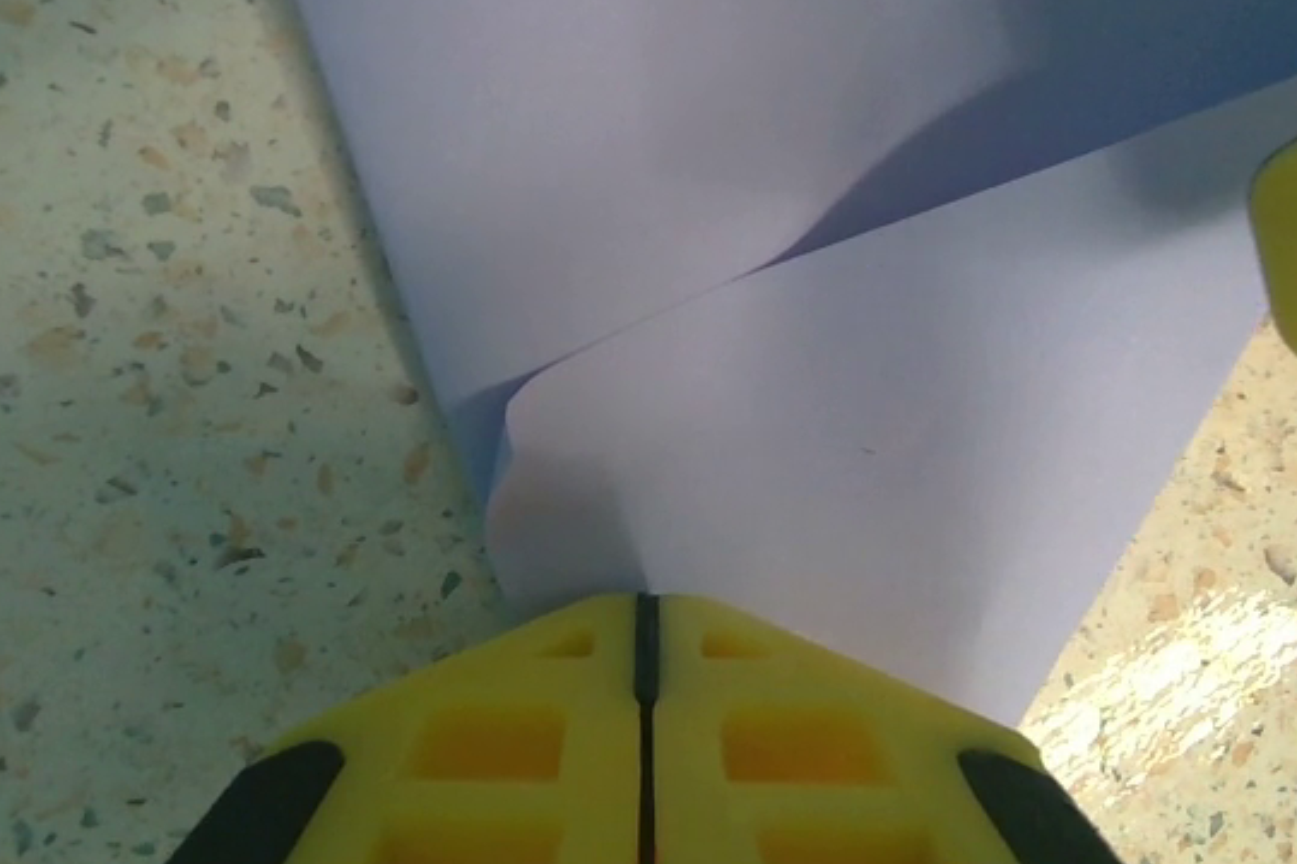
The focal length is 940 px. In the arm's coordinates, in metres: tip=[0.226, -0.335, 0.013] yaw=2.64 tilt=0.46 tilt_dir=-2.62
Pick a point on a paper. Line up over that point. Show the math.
Paper: at (679, 8)
Going straight down, the gripper lands at: (643, 638)
Gap right in the picture ≈ 0.003 m
Gap up in the picture ≈ 0.062 m
Picture right, in the arm's axes = (cos(yaw), sin(yaw)) = (cos(2.64), sin(2.64)) = (-0.877, 0.481)
Picture up, in the arm's axes = (-sin(yaw), cos(yaw)) = (-0.481, -0.877)
Move = gap right × picture right + gap up × picture up = 0.003 × (-0.877, 0.481) + 0.062 × (-0.481, -0.877) = (-0.032, -0.053) m
Goal = tip + move = (0.226, -0.335) + (-0.032, -0.053) = (0.194, -0.388) m
Distance to move = √((-0.032)² + (-0.053)²) = 0.062 m
Lined up before moving (within 0.02 m)? 0.062 ≥ 0.02, so no
